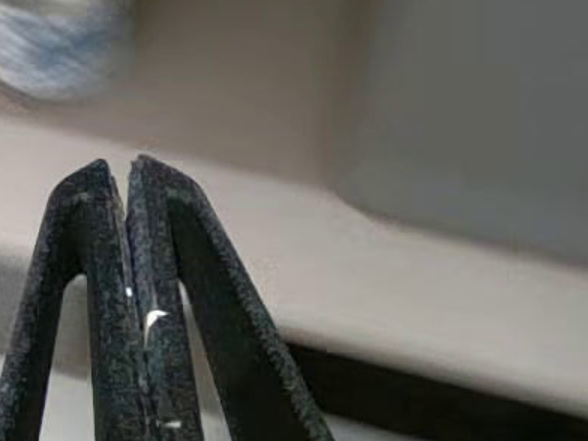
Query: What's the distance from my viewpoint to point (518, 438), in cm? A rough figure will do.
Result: Roughly 60 centimeters.
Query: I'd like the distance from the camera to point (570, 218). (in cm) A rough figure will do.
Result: Roughly 41 centimeters.
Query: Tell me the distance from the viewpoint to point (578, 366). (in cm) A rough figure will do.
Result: Roughly 43 centimeters.
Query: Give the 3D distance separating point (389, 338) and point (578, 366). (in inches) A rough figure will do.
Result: Roughly 3 inches.
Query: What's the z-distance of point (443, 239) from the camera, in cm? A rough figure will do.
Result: Roughly 45 centimeters.
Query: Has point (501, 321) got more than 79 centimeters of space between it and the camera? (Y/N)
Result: N.
